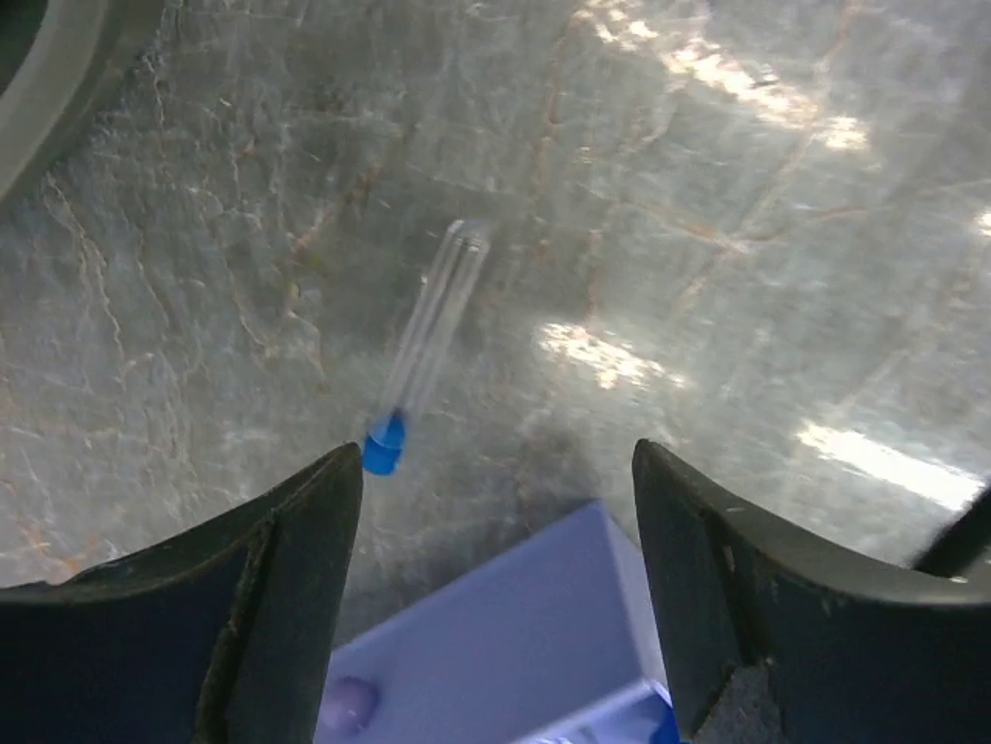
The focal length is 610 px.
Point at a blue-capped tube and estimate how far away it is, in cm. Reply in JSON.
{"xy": [421, 343], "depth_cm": 19.2}
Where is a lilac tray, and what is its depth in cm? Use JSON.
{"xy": [511, 636], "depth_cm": 19.6}
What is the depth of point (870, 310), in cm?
19.0
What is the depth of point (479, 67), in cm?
15.8
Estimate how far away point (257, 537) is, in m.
0.087
